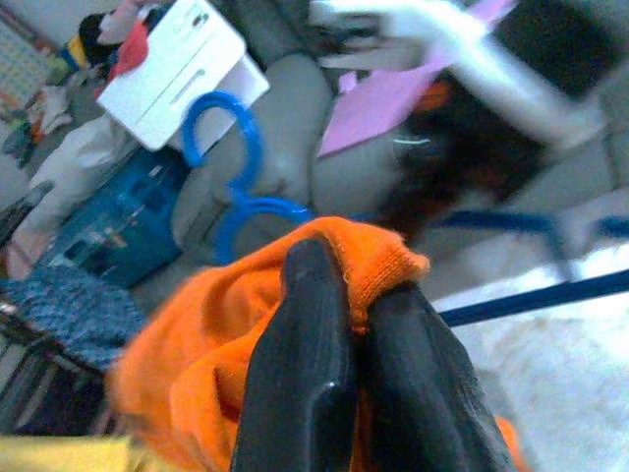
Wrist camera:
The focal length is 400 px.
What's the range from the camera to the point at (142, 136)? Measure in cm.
98.5cm
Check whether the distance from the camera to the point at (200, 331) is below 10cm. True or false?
false
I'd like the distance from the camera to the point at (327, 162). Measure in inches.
33.7in
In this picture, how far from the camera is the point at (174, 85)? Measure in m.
0.965m
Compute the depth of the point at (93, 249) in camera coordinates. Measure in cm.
106.5cm
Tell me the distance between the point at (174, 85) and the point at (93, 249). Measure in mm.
488mm
